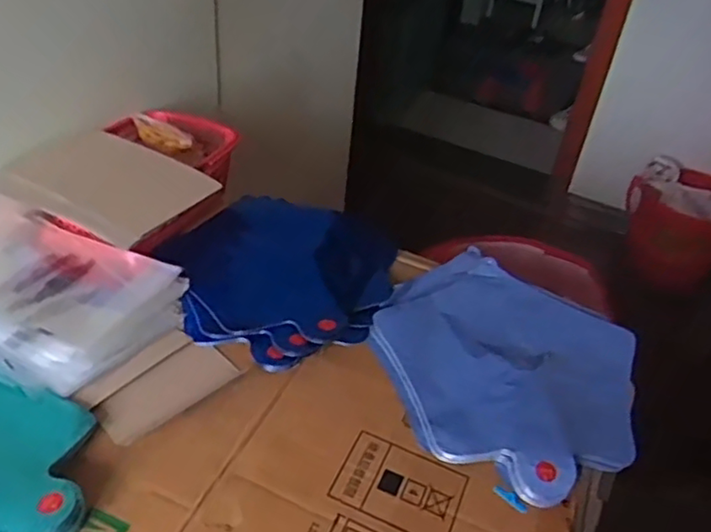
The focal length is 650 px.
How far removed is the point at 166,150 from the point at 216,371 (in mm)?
288

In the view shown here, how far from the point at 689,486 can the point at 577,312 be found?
106.6cm

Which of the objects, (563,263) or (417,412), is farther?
(563,263)

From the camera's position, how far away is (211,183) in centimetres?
65.0

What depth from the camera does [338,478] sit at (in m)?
0.49

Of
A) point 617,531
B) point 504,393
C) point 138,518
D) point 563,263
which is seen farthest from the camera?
point 617,531

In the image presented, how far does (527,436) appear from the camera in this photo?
52.8 centimetres

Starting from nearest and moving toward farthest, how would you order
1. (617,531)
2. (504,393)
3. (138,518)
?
1. (138,518)
2. (504,393)
3. (617,531)

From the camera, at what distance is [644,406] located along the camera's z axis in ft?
5.31

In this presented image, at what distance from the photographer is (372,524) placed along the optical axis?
469 mm

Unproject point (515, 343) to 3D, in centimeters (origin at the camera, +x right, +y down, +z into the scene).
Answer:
(15.5, 7.5, 63.1)

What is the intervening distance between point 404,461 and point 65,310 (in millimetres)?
323

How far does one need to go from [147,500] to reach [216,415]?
0.08m

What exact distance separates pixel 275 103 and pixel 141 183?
2.645ft

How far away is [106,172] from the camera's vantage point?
0.68 meters

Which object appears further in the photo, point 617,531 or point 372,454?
point 617,531

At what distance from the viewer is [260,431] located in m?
0.51

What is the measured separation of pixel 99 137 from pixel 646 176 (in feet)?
7.47

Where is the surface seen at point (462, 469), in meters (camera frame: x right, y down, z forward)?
(0.085, 0.161, 0.515)

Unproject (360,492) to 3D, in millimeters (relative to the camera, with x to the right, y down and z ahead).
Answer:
(4, 169, 488)

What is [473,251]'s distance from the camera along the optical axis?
75.6 centimetres

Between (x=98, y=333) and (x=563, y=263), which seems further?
(x=563, y=263)

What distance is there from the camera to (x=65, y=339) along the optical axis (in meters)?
0.54
